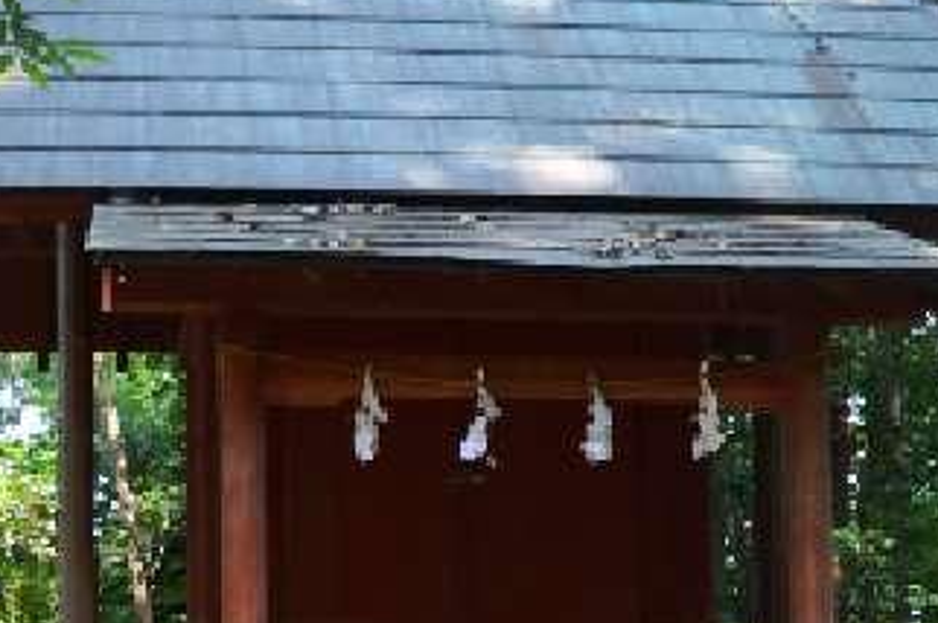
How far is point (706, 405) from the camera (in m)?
6.857
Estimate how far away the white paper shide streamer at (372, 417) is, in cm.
659.8
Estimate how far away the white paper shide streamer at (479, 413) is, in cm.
653.9
